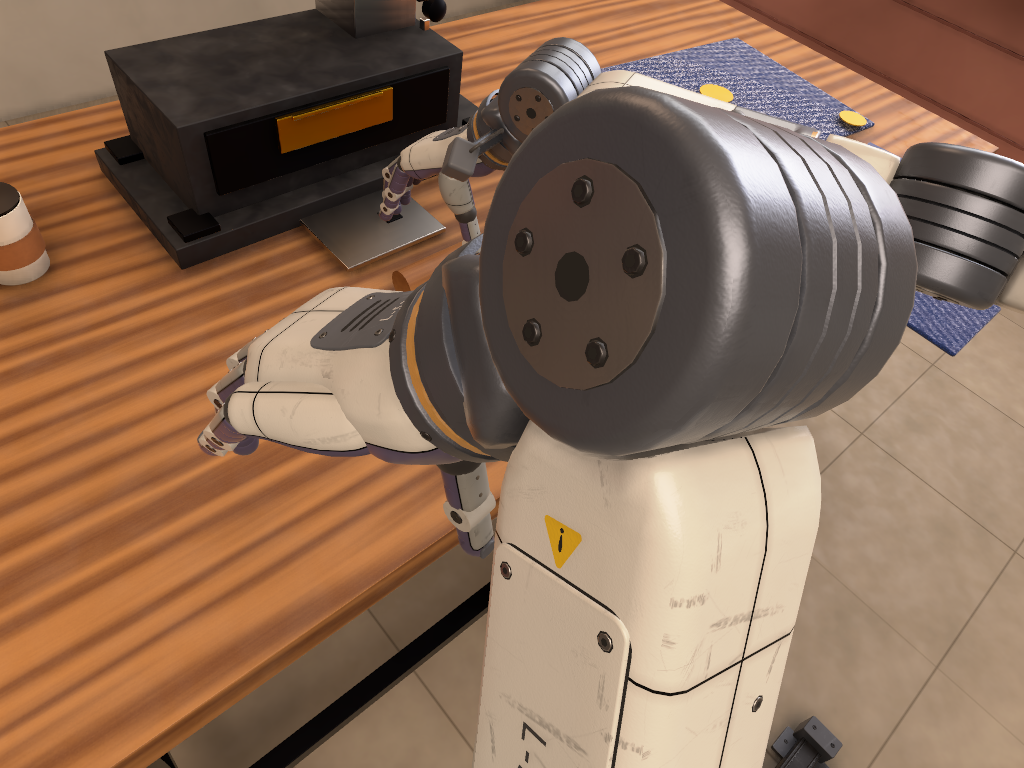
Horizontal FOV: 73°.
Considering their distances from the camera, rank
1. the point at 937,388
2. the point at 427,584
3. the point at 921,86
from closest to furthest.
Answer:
1. the point at 427,584
2. the point at 937,388
3. the point at 921,86

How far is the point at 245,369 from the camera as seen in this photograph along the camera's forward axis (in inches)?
10.30

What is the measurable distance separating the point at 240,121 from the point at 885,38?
2.888m

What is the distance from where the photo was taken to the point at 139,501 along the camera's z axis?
712 millimetres

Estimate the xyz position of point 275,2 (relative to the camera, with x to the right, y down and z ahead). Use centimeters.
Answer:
(-90.7, -146.3, 267.7)

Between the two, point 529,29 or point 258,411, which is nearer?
point 258,411

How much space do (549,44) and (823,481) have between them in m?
1.574

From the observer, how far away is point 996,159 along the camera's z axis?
0.435 metres

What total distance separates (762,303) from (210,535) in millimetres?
701

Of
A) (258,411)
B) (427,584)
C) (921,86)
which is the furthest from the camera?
(921,86)

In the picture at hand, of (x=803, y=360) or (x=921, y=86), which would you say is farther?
(x=921, y=86)

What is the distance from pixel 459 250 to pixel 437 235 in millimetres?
885

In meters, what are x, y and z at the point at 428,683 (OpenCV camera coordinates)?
(-0.165, 0.592, 1.380)

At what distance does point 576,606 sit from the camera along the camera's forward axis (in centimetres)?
14.4

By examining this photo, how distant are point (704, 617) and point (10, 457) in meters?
0.812

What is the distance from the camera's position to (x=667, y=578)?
5.07 inches

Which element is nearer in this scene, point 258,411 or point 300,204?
point 258,411

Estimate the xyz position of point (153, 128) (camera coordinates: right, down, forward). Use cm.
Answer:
(-46.4, -33.1, 90.4)

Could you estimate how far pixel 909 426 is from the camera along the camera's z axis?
1.998 m

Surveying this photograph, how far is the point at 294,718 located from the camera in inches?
51.53

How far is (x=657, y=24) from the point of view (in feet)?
5.361

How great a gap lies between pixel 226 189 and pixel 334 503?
0.465 meters

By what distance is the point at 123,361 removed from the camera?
82.0cm
